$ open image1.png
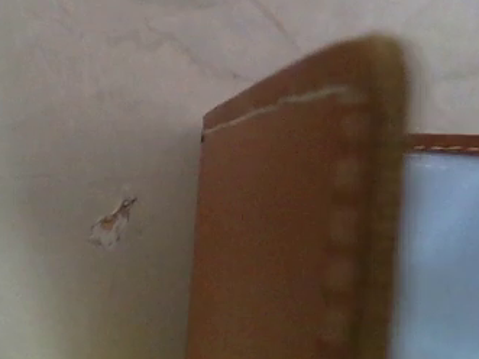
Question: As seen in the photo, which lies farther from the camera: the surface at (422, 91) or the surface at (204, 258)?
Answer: That would be the surface at (422, 91).

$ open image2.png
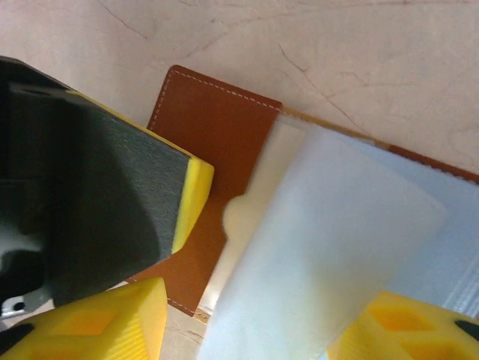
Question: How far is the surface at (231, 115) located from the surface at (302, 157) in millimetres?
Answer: Roughly 36 mm in a straight line.

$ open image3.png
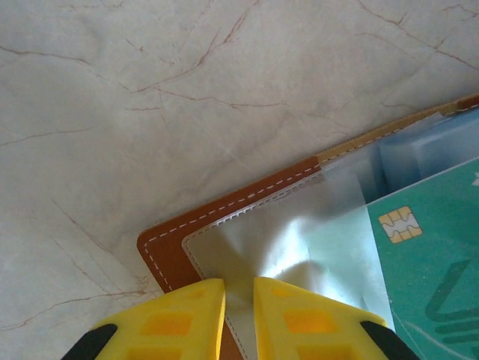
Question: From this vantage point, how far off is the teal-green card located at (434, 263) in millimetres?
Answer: It's roughly 85 mm from the lens.

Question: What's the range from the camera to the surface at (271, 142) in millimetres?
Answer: 85 mm, roughly.

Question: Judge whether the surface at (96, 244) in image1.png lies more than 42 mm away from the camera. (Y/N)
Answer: Y

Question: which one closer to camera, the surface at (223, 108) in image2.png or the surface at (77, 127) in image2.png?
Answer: The surface at (77, 127) in image2.png is in front.

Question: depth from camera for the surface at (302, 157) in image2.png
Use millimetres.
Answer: About 114 mm.

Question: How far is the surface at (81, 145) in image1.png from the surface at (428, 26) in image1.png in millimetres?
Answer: I get 76 mm.

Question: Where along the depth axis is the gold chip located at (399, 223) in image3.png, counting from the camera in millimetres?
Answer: About 83 mm from the camera.

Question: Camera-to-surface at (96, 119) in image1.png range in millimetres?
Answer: That's 105 mm.

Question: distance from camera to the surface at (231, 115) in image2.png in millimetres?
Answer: 129 mm, roughly.

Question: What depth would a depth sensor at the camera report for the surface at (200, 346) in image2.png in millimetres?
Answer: That's 143 mm.

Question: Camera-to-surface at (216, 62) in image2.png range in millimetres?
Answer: The surface at (216, 62) in image2.png sits about 132 mm away.

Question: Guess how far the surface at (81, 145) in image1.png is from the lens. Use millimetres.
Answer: That's 104 mm.

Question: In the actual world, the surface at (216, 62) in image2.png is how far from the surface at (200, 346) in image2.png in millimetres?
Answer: Around 135 mm.

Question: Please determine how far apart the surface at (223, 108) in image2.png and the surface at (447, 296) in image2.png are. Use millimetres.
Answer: That's roughly 109 mm.

